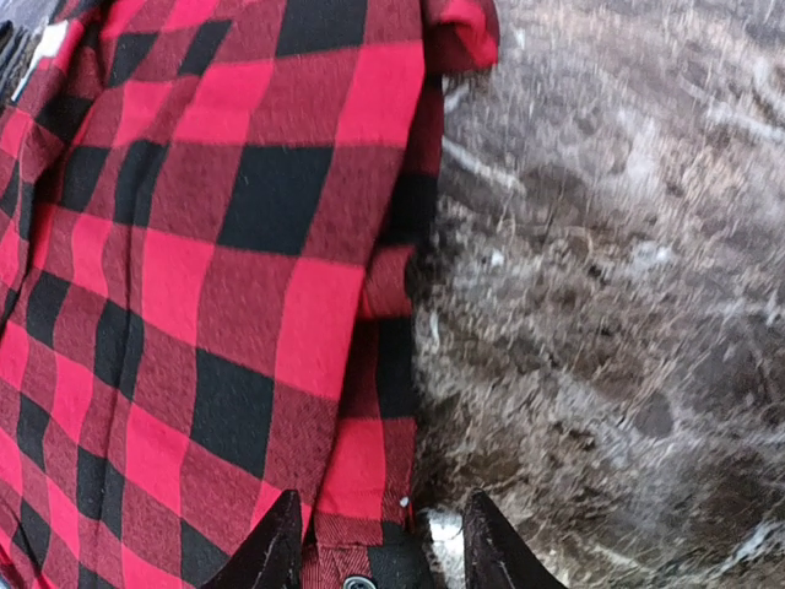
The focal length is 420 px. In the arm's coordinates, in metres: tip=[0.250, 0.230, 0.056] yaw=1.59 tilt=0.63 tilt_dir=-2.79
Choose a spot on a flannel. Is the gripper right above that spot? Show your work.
Flannel: pixel (218, 165)
Spot straight below the gripper: (407, 472)
Gap right in the image: about -0.070 m
Gap up in the image: about 0.109 m
Image right, in the arm's axes = (cos(yaw), sin(yaw)) = (cos(1.59), sin(1.59)) = (-0.019, 1.000)
Image up, in the arm's axes = (-sin(yaw), cos(yaw)) = (-1.000, -0.019)
Move = gap right * image right + gap up * image up = -0.070 * (-0.019, 1.000) + 0.109 * (-1.000, -0.019) = (-0.108, -0.072) m
New position = tip + move = (0.250, 0.230) + (-0.108, -0.072) = (0.142, 0.158) m
Length of the move = sqrt((-0.108)^2 + (-0.072)^2) = 0.130 m
Lined up (within 0.02 m)? 0.130 >= 0.02, so no
